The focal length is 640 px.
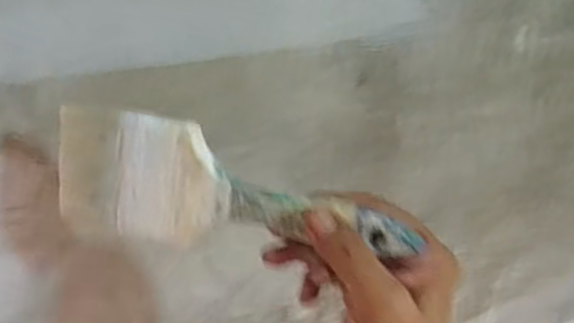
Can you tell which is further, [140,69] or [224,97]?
[224,97]

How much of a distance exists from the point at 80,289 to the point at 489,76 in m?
0.45

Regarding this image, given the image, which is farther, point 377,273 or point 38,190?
point 38,190

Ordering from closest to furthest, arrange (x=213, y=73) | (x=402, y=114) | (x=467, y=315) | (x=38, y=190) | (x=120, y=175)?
(x=120, y=175)
(x=38, y=190)
(x=213, y=73)
(x=402, y=114)
(x=467, y=315)

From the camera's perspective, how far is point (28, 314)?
459 millimetres

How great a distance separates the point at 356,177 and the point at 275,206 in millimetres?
276

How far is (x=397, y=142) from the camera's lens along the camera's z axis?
0.63m

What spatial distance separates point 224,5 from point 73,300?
0.24 metres

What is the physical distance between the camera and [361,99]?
57.6 centimetres

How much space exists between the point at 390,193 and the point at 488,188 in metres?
0.17

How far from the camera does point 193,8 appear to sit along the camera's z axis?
43.5 cm

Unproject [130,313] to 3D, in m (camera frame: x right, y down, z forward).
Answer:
(-0.125, 0.122, 0.515)

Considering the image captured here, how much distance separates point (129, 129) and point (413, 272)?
16.9 cm

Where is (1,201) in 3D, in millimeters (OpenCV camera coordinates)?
(-182, 25, 410)

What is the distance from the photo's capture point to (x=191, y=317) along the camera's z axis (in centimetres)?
56.5

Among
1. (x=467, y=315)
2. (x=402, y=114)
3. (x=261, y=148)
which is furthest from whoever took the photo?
(x=467, y=315)

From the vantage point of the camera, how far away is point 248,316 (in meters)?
0.60

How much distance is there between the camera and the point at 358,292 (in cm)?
31.9

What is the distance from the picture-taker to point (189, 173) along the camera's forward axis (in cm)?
34.9

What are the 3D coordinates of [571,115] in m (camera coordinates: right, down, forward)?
(0.352, -0.058, 0.802)

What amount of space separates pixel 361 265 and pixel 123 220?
13.9 cm

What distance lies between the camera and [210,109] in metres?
0.47

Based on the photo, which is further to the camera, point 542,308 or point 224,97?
point 542,308
